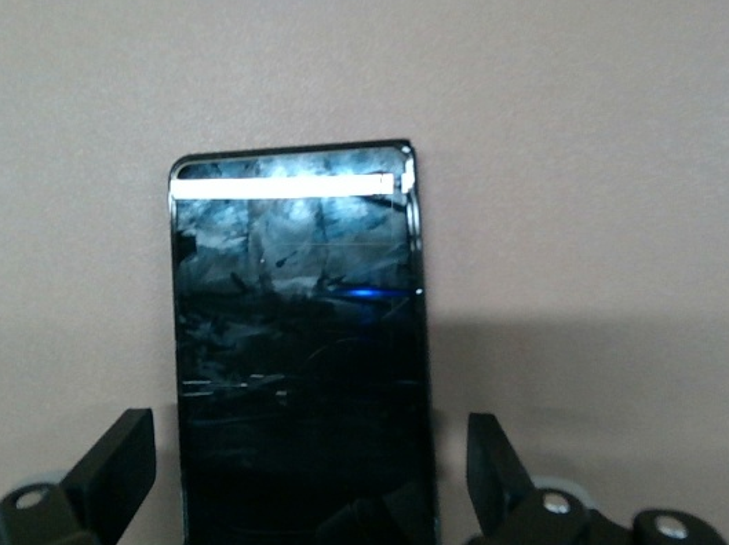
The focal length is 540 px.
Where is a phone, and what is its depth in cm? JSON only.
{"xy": [302, 366], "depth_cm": 15.0}
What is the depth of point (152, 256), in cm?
16.4
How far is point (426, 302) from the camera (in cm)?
15.9
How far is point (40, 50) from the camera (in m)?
0.168
